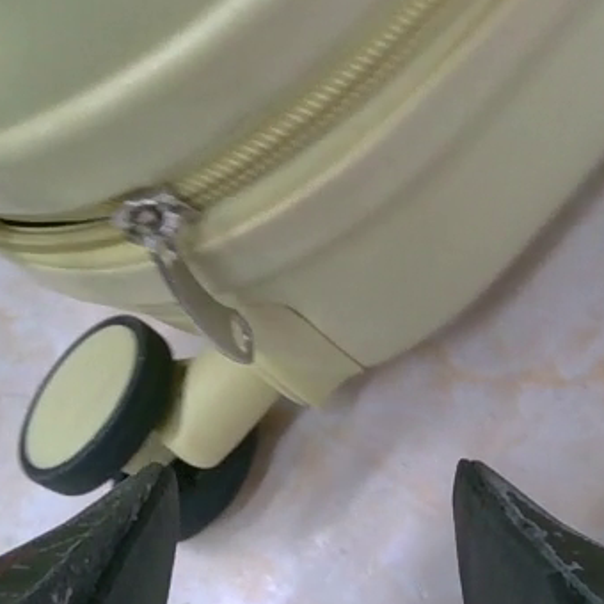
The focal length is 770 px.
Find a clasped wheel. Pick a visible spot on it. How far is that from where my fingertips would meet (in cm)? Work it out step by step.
Where the fingertips would meet: pixel (315, 479), depth ~ 14.9 cm
Clasped wheel: pixel (128, 411), depth ~ 20.1 cm
Ahead = object depth - fingertip depth = 20.1 - 14.9 = 5.2 cm
Right of the fingertips ~ -5.0 cm
Down from the fingertips ~ -1.0 cm
Distance = sqrt(ahead**2 + right**2 + down**2) = sqrt(5.2**2 + (-5.0)**2 + (-1.0)**2) = 7.3 cm
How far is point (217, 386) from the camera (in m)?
0.208
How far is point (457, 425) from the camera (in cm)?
22.0
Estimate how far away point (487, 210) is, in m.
0.180
